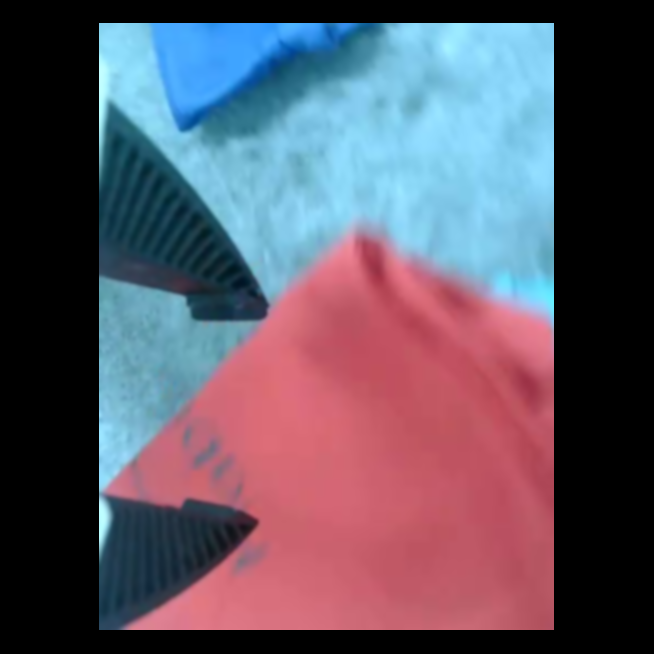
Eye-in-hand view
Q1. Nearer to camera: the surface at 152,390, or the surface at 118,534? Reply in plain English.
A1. The surface at 118,534, it seems.

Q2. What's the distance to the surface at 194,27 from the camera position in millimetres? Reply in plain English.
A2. The depth is 244 millimetres.

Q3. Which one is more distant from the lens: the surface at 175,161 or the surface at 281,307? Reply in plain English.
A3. The farther one is the surface at 175,161.

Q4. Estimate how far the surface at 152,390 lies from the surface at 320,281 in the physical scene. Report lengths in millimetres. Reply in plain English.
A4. That's roughly 154 millimetres.

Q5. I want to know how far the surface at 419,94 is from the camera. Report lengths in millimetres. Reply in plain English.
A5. It's roughly 202 millimetres from the lens.

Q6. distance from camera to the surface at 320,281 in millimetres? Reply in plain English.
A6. Its depth is about 135 millimetres.

